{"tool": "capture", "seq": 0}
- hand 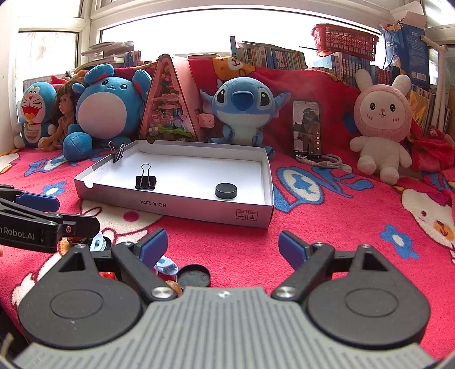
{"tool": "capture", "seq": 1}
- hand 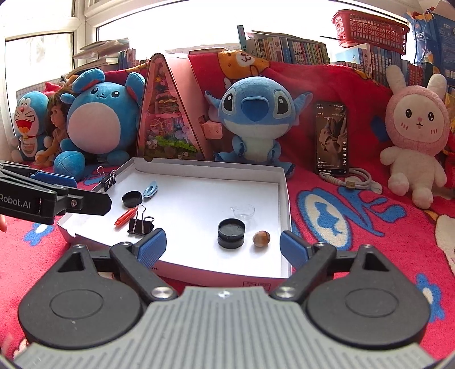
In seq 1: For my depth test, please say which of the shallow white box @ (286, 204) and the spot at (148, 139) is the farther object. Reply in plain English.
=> The spot at (148, 139) is deeper.
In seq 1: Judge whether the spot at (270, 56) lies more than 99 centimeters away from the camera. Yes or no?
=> No.
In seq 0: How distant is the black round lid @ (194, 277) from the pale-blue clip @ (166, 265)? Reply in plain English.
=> It's about 2.8 centimeters.
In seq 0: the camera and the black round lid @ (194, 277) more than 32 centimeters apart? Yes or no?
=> No.
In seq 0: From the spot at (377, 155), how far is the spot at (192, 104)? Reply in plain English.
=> Around 47.3 centimeters.
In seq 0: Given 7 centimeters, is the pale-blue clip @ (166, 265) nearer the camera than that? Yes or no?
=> No.
